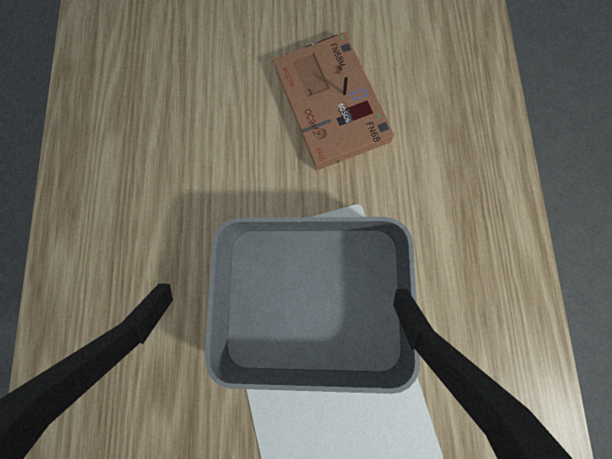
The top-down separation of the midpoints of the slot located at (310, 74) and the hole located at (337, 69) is 4 cm.
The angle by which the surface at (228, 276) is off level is 88°.
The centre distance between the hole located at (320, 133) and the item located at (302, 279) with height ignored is 23 cm.
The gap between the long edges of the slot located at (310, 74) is 4 cm.
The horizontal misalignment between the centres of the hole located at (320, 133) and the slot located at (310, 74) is 10 cm.
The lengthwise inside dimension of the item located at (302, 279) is 23 cm.
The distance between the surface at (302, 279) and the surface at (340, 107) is 26 cm.
